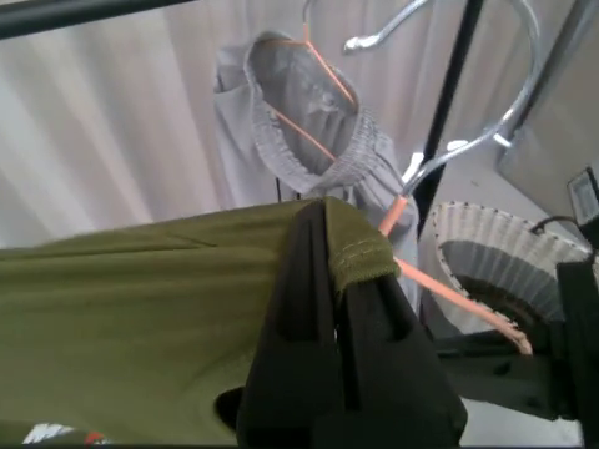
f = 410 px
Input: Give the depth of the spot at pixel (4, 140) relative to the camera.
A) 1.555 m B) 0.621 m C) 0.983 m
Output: C) 0.983 m
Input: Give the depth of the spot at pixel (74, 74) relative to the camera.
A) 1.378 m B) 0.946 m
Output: B) 0.946 m
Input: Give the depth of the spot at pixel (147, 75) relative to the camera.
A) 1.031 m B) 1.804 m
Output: A) 1.031 m
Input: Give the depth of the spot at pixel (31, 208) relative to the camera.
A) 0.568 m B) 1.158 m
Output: B) 1.158 m
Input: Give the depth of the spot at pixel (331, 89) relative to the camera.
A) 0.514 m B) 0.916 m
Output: A) 0.514 m
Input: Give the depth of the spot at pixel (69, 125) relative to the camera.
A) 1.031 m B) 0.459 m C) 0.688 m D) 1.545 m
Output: A) 1.031 m
